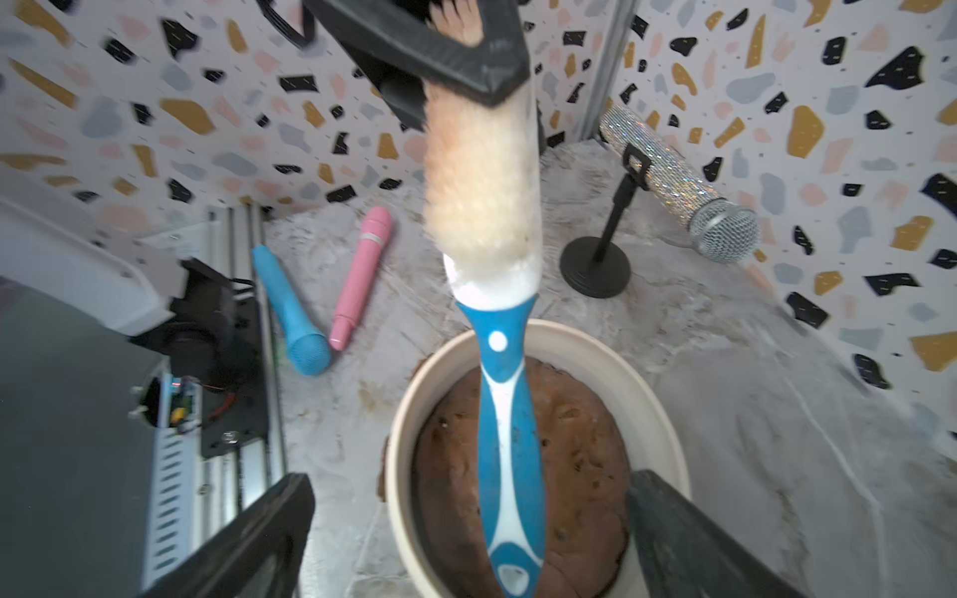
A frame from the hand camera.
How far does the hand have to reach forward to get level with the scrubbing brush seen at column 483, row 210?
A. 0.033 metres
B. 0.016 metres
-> A
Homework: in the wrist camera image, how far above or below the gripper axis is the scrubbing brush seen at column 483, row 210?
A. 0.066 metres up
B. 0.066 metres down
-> A
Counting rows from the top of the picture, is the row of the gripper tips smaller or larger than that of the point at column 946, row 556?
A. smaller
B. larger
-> A
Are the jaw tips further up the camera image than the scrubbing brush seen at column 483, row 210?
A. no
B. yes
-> A
